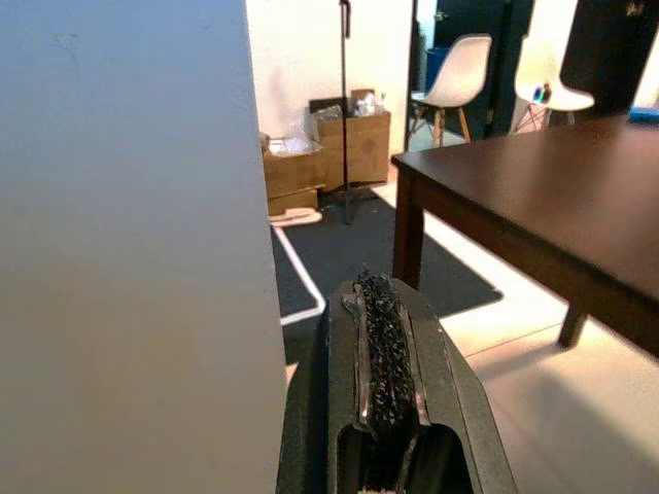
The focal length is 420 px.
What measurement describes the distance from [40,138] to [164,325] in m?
0.22

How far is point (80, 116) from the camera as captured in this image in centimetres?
33.8

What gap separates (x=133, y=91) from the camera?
346 mm

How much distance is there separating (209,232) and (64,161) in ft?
0.46

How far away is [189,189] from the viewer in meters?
0.40

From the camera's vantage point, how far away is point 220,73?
1.209 ft

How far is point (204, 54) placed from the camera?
0.36 metres

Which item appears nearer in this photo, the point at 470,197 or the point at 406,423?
the point at 406,423

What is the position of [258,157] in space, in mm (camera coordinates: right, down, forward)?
(-73, -87, 419)

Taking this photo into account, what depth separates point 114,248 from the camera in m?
0.40

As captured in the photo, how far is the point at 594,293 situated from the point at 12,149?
0.54 metres

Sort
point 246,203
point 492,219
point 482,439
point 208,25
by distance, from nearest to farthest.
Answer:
point 482,439 < point 208,25 < point 246,203 < point 492,219

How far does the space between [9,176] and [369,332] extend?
379mm

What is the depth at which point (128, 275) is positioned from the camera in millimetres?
414

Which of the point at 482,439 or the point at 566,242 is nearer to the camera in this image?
the point at 482,439

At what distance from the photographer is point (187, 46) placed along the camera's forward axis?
0.35 metres

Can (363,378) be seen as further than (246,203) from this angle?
No

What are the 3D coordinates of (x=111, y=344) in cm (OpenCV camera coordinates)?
(-23.1, 10.5, 43.6)

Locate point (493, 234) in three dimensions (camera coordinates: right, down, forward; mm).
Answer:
(215, -14, 551)

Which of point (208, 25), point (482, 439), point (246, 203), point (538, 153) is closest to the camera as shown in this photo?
point (482, 439)

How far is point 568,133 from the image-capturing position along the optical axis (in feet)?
2.84

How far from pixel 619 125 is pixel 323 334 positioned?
3.472 ft
